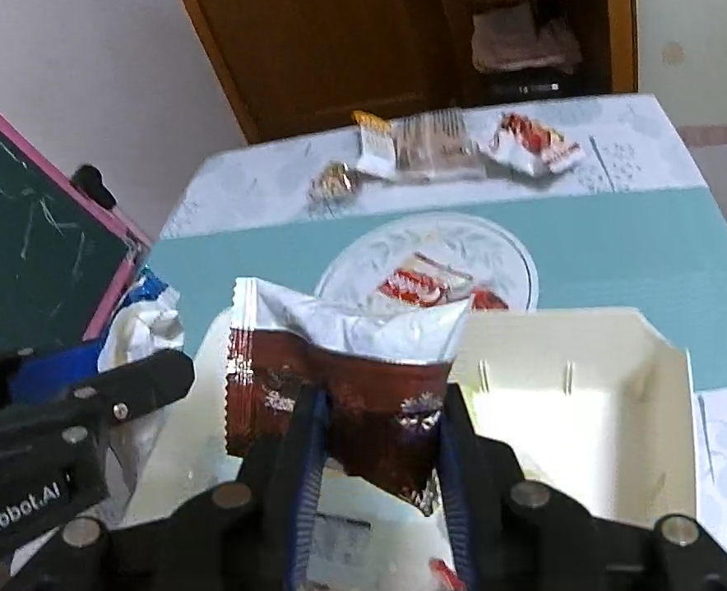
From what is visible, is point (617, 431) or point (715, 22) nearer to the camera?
point (617, 431)

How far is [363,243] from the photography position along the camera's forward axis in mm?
496

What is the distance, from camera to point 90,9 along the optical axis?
105.3 cm

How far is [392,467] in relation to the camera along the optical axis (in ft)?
0.394

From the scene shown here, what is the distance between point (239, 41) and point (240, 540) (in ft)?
5.891

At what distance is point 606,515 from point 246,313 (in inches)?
10.18

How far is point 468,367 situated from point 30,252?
0.717 m

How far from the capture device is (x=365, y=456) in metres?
0.123

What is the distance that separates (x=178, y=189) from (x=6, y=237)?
2.791ft

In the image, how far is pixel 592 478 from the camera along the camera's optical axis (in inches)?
11.11

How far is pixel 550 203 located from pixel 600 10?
0.644 metres

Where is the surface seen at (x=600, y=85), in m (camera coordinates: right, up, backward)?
(0.523, 0.459, -0.950)

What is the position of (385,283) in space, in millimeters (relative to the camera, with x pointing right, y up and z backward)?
(19, 10, -435)

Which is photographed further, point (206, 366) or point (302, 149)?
point (302, 149)

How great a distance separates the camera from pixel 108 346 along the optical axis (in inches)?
6.55

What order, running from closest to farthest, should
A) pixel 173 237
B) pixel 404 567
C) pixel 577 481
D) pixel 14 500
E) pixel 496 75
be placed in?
pixel 14 500 < pixel 404 567 < pixel 577 481 < pixel 173 237 < pixel 496 75

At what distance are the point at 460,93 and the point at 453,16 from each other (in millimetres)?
291

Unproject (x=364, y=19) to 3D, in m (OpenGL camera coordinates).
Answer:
(-0.001, 0.883, -1.439)

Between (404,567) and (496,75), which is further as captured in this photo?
(496,75)

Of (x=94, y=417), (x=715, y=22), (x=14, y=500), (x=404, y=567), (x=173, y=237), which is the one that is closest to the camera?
(x=14, y=500)

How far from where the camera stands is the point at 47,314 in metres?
0.692

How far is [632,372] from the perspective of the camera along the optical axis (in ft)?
0.956

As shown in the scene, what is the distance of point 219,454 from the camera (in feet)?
1.068
